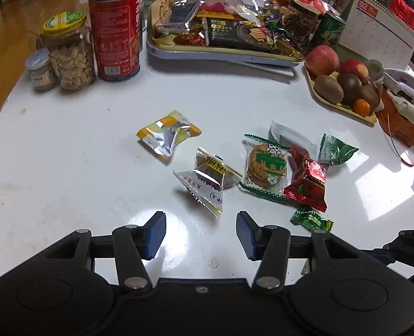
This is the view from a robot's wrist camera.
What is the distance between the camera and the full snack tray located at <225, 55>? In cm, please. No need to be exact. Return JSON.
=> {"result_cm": 34}
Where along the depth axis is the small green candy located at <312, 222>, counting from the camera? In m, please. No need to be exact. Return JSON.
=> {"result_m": 0.25}
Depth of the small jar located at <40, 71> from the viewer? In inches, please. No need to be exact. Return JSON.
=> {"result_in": 10}
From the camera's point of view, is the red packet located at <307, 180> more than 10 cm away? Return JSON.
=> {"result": true}
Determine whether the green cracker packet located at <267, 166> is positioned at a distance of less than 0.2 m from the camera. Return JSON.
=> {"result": false}
